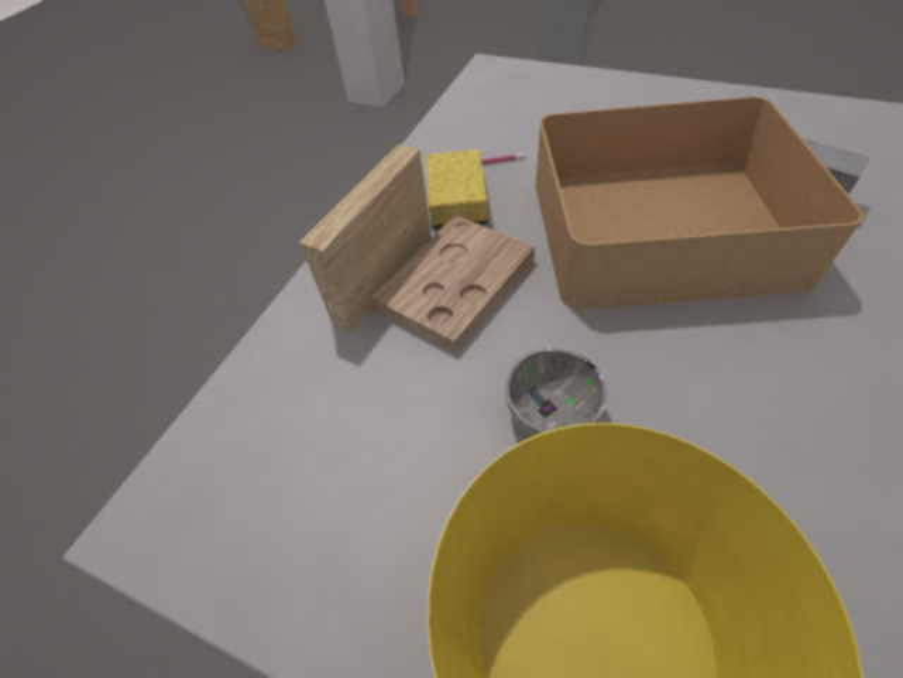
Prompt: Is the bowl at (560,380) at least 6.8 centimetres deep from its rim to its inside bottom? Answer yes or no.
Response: no

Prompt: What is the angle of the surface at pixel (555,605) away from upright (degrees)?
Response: 90

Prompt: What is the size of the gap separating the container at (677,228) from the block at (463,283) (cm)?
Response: 2.1

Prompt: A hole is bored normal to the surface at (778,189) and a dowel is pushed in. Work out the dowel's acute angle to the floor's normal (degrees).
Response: 90

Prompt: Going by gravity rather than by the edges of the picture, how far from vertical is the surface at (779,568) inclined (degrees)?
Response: 11

